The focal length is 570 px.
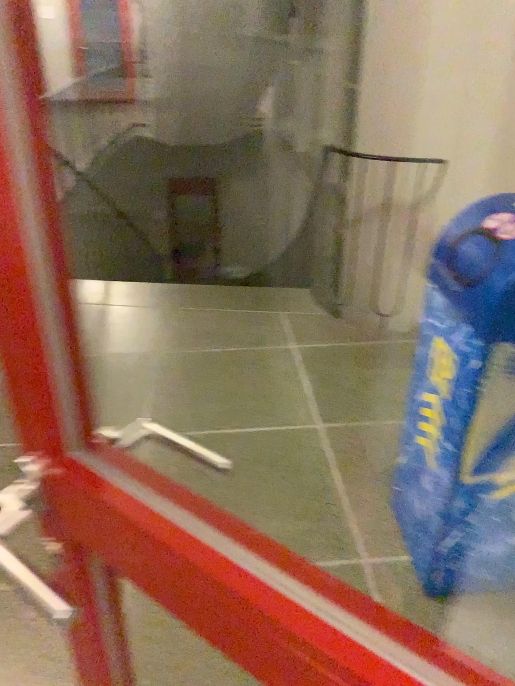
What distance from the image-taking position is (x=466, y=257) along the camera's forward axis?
1399 mm

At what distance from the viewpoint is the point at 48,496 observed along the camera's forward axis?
556 millimetres

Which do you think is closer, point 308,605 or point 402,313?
point 308,605

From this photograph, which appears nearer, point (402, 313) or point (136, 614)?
point (136, 614)

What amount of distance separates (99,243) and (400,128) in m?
2.34

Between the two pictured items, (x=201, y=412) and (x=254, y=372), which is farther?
(x=254, y=372)

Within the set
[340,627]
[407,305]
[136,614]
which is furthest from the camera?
[407,305]

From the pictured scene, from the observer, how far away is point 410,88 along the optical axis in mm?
3291

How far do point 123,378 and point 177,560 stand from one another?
2.33 m

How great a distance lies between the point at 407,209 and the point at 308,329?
932mm

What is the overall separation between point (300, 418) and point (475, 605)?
993 mm

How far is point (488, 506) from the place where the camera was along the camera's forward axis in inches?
59.1

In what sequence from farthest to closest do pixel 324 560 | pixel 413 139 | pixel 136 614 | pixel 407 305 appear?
1. pixel 413 139
2. pixel 407 305
3. pixel 324 560
4. pixel 136 614

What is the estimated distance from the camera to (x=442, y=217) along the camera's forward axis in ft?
9.56

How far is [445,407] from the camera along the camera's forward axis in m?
1.56

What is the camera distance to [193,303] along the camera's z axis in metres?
3.47

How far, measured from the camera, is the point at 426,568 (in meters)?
1.64

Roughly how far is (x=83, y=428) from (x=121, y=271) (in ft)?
13.2

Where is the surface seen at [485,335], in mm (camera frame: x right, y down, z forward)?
(524, -1, 1307)

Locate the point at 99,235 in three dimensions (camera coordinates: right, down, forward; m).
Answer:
(-1.22, -0.77, 4.42)

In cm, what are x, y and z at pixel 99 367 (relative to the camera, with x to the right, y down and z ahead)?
(-76, 15, 277)

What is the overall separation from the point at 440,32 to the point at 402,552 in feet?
8.13

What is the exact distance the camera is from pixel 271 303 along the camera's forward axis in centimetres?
347
